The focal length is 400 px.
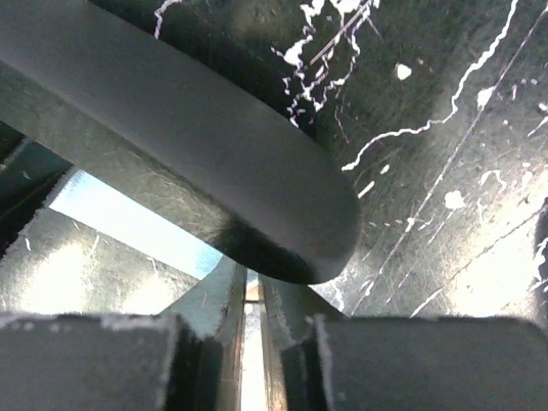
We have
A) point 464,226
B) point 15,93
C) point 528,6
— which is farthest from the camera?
point 464,226

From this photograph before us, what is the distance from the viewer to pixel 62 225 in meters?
0.188

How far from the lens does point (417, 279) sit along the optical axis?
15.8 cm

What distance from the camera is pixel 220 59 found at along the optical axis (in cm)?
14.4

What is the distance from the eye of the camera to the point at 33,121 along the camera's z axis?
83 mm

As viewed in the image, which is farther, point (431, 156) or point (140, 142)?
point (431, 156)

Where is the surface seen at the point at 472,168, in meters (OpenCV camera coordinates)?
(0.068, -0.013, 0.139)

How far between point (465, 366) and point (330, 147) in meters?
0.115

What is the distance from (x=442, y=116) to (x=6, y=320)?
0.439 feet

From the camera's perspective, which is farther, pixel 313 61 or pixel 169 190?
pixel 313 61

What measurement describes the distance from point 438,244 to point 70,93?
13.1 centimetres

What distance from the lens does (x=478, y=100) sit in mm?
131

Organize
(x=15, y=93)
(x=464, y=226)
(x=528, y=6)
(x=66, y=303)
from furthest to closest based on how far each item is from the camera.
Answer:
(x=66, y=303), (x=464, y=226), (x=528, y=6), (x=15, y=93)

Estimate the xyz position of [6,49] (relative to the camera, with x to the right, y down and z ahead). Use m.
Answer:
(-0.054, -0.031, 0.077)

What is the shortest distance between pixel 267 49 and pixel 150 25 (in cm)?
4.5

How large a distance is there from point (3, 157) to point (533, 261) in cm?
17.7

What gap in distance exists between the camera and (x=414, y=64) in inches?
5.18

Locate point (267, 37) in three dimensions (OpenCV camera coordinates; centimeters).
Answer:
(-0.2, -5.9, 13.8)

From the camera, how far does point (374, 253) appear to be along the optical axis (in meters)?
0.158

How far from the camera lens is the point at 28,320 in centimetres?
3.9

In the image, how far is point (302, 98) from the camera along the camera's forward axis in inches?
5.62

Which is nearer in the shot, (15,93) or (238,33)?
(15,93)

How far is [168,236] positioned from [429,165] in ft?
0.346
